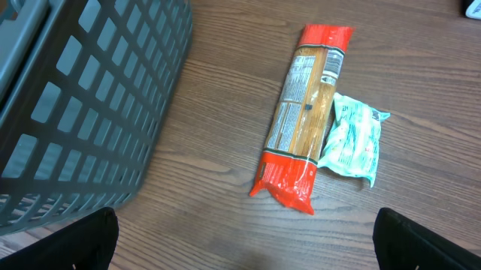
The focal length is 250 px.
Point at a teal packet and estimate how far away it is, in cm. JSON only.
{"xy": [349, 157], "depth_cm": 33.4}
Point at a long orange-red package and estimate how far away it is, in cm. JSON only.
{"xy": [288, 165], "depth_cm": 32.9}
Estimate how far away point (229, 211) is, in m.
0.353
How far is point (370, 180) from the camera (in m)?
0.328
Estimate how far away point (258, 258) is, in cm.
33.3
